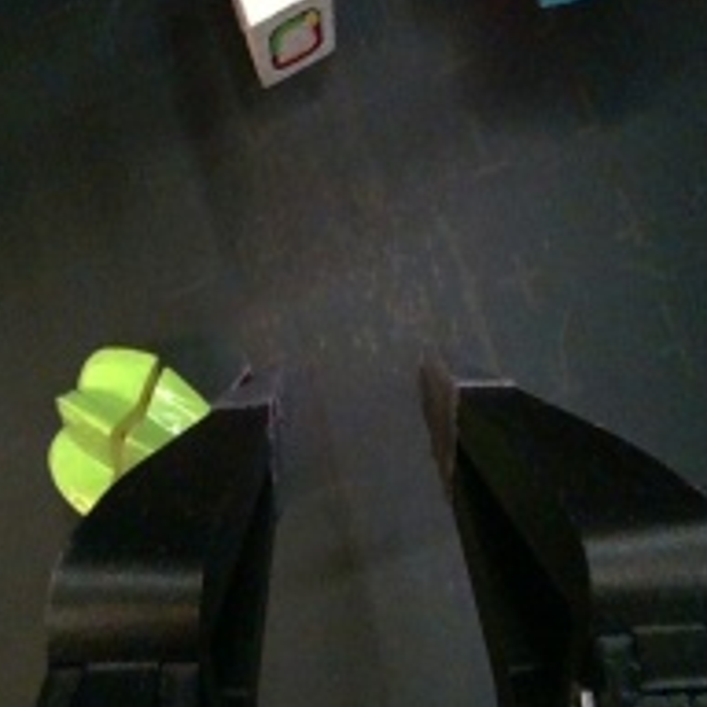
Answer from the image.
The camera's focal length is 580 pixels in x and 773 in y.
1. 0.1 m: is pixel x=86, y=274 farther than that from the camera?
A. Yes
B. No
A
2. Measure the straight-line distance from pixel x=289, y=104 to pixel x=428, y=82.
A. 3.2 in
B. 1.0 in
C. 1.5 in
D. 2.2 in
D
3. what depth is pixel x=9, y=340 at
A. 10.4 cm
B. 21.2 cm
B
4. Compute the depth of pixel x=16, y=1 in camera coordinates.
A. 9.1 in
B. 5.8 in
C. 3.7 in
A
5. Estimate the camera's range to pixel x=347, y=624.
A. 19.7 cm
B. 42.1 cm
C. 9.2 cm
A
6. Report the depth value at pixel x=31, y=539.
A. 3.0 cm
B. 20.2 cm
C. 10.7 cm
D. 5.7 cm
B
